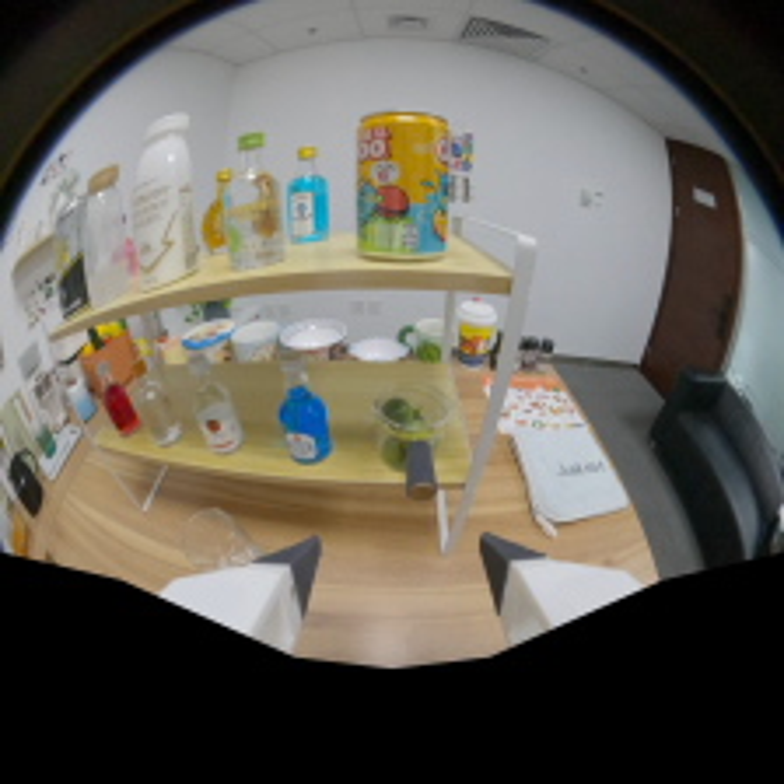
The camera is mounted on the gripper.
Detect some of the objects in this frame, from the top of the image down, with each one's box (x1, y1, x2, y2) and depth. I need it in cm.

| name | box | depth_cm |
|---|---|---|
| yellow beverage can | [357, 112, 448, 259] | 12.1 |
| clear glass bottle | [224, 133, 284, 270] | 15.3 |
| blue liquid bottle | [287, 147, 329, 245] | 21.6 |
| clear glass bottle | [203, 168, 231, 256] | 23.1 |
| white bowl | [280, 318, 346, 360] | 67.7 |
| white bowl | [350, 336, 410, 364] | 69.6 |
| clear glass bottle | [189, 354, 245, 455] | 23.4 |
| clear glass bottle | [133, 354, 182, 448] | 23.6 |
| blue liquid bottle | [280, 357, 332, 466] | 23.3 |
| glass pot with handle | [371, 385, 455, 500] | 26.2 |
| clear glass cup | [182, 508, 262, 570] | 25.0 |

